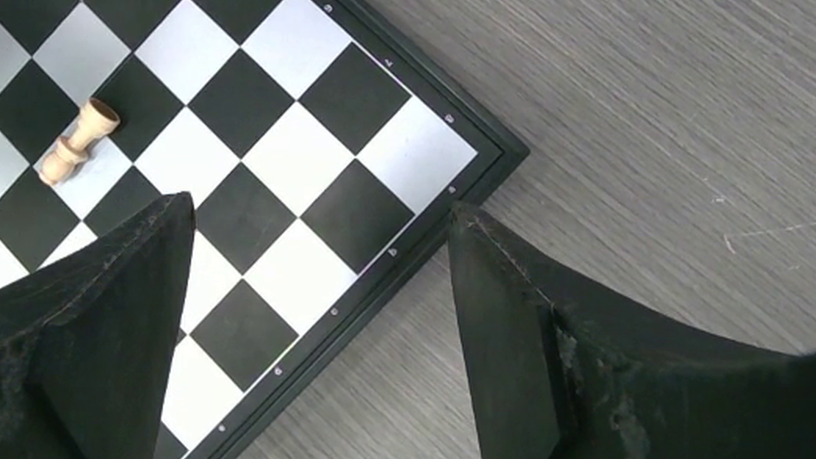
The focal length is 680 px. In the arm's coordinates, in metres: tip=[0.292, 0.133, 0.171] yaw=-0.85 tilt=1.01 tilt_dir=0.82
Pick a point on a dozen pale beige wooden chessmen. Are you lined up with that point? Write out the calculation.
Dozen pale beige wooden chessmen: at (97, 119)
Going straight down, the gripper lands at: (374, 217)
Offset right in the image ≈ -0.118 m
Offset up in the image ≈ 0.041 m
Image right, in the arm's axes = (cos(yaw), sin(yaw)) = (cos(-0.85), sin(-0.85)) = (0.660, -0.751)
Image up, in the arm's axes = (-sin(yaw), cos(yaw)) = (0.751, 0.660)
Move = offset right × image right + offset up × image up = -0.118 × (0.660, -0.751) + 0.041 × (0.751, 0.660) = (-0.047, 0.116) m
Target = tip + move = (0.292, 0.133) + (-0.047, 0.116) = (0.245, 0.249) m
Distance to move = √((-0.047)² + 0.116²) = 0.125 m
Lined up (within 0.02 m)? 0.125 ≥ 0.02, so no
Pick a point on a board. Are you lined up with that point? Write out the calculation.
Board: at (148, 3)
Going straight down, the gripper lands at: (374, 217)
Offset right in the image ≈ -0.103 m
Offset up in the image ≈ 0.097 m
Image right, in the arm's axes = (cos(yaw), sin(yaw)) = (cos(-0.85), sin(-0.85)) = (0.660, -0.751)
Image up, in the arm's axes = (-sin(yaw), cos(yaw)) = (0.751, 0.660)
Move = offset right × image right + offset up × image up = -0.103 × (0.660, -0.751) + 0.097 × (0.751, 0.660) = (0.005, 0.141) m
Target = tip + move = (0.292, 0.133) + (0.005, 0.141) = (0.297, 0.274) m
Distance to move = √(0.005² + 0.141²) = 0.141 m
Lined up (within 0.02 m)? 0.141 ≥ 0.02, so no
